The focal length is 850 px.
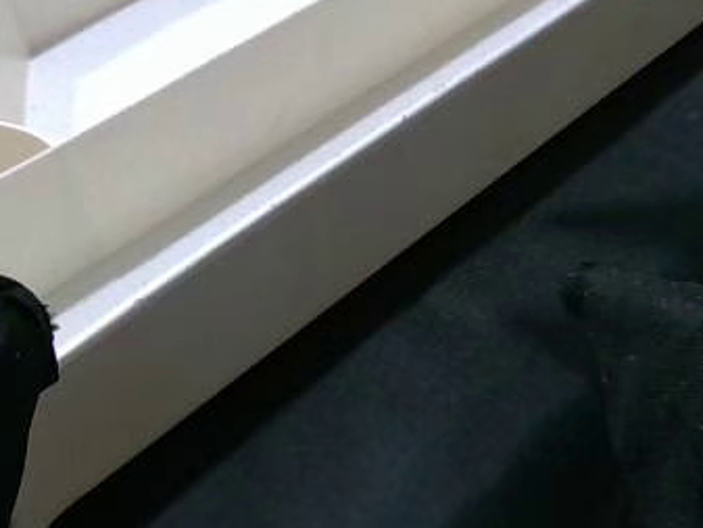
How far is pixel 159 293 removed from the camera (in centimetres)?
13.5

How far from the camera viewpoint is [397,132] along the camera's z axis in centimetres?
15.8

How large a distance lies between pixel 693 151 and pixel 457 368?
84 millimetres

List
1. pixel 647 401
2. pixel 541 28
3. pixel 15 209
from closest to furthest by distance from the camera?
pixel 647 401 → pixel 15 209 → pixel 541 28

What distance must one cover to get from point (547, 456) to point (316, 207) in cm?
6.1

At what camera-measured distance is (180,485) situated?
0.494 ft

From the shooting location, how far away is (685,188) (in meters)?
0.195

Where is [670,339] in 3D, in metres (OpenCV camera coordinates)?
(0.031, 0.007, 0.087)

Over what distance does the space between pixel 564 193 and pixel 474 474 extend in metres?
0.075

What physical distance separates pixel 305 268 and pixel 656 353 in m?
0.081

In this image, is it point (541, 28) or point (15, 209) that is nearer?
point (15, 209)

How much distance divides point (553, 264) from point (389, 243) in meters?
0.036

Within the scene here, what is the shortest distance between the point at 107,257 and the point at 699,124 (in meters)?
0.144

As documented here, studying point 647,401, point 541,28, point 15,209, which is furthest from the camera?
point 541,28

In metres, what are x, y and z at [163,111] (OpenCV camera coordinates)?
(-0.039, -0.031, 0.167)

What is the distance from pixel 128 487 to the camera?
150 millimetres

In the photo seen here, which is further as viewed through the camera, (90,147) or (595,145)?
(595,145)

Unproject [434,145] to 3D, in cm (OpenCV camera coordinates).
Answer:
(1.6, -2.4, 17.0)

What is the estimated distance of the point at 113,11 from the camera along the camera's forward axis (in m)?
0.249

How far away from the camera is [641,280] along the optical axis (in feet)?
0.315

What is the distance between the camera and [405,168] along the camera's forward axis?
166 mm

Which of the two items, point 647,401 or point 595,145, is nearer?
point 647,401

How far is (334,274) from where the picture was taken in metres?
0.167
